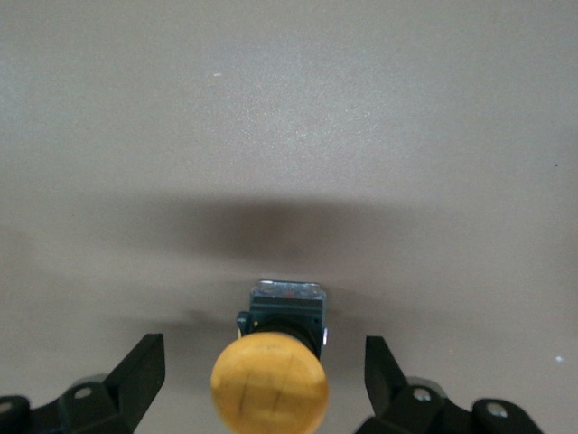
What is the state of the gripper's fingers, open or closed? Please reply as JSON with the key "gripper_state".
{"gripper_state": "open"}
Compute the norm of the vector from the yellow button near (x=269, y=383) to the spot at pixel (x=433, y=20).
approx 178 millimetres
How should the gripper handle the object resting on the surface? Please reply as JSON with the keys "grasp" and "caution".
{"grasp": "Close the fingers evenly on opposite sides of the object and lift it gently.", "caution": "Avoid pressing down on the round cap, as it may be a movable button."}
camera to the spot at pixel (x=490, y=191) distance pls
About 181 millimetres from the camera.
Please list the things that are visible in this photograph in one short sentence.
A round yellow button with a dark body, two black gripper fingers and a plain pale surface are visible.
